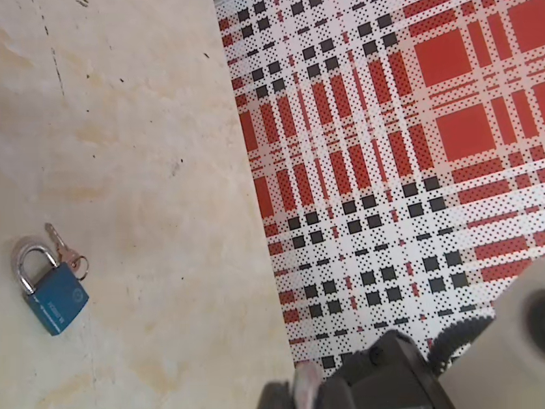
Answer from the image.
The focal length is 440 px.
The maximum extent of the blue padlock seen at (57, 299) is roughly 65 mm.
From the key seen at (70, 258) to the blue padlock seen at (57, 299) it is 40 mm.
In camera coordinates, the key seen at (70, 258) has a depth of 356 mm.
